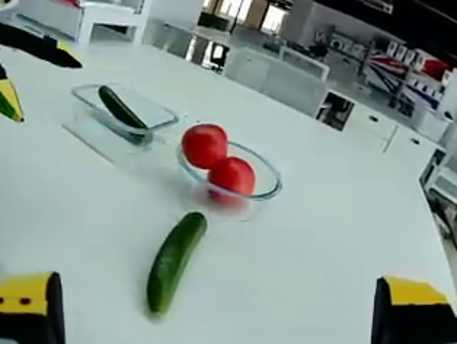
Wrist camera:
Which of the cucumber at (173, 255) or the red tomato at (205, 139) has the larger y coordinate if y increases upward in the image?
the red tomato
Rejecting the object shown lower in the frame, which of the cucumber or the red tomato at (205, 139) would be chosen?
the red tomato
